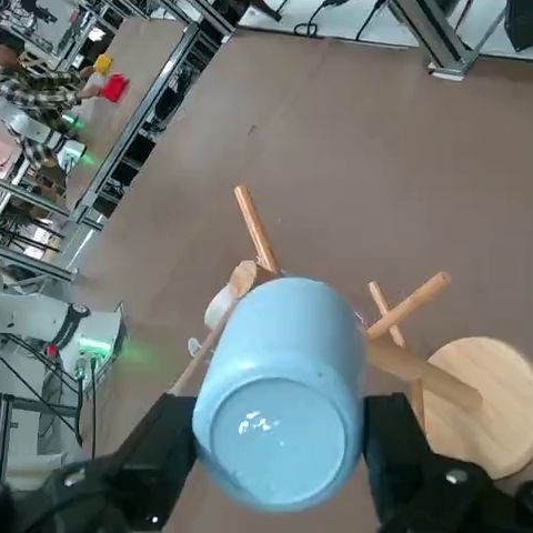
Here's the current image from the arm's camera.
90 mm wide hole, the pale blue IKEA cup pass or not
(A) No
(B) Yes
B

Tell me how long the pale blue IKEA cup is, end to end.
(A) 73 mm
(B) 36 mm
A

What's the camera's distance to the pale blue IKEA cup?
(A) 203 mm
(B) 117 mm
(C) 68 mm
B

